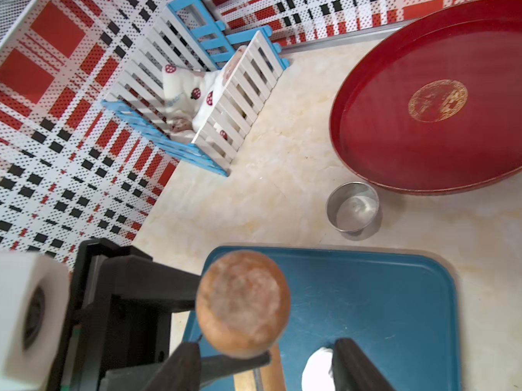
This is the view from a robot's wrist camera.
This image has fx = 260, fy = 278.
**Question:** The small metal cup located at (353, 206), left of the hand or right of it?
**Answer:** right

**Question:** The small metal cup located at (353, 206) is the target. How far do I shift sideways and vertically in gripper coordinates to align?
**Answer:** 132mm right / 76mm down

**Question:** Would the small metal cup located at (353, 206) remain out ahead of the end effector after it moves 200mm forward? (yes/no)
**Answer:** yes

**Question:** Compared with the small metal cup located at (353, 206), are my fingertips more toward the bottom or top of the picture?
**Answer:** bottom

